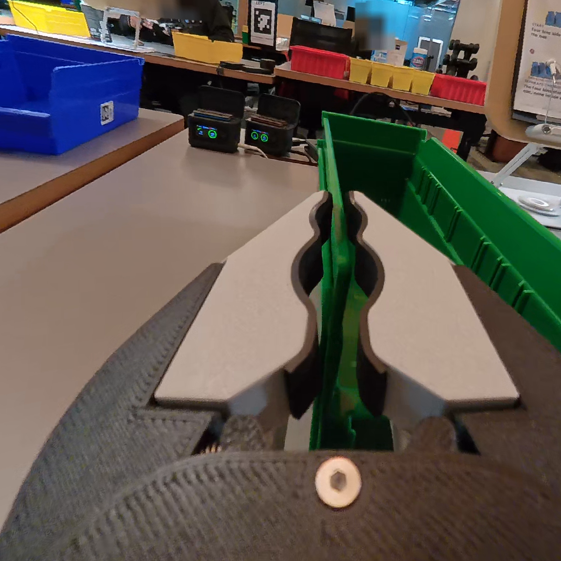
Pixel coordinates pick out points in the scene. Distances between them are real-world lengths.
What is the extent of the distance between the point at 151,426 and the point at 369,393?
0.04 m

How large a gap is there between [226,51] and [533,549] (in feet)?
6.74

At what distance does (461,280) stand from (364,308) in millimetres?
25

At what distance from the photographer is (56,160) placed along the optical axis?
1.577 ft

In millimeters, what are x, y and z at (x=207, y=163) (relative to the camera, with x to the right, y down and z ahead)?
(-103, -176, 562)

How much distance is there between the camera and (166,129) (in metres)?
0.69

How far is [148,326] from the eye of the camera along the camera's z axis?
0.281ft

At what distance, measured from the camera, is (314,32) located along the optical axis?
2.30 m

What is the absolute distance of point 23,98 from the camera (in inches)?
27.30

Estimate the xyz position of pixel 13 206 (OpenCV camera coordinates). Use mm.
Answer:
(-241, -74, 390)

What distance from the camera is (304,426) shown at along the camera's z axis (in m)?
0.22

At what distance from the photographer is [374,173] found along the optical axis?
0.34 metres

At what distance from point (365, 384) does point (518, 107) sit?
513mm

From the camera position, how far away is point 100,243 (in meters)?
0.35

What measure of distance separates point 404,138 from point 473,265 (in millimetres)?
172

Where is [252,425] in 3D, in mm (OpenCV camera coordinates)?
(-3, 22, 65)

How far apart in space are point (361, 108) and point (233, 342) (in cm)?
207.2

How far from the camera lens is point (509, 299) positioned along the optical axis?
168 millimetres
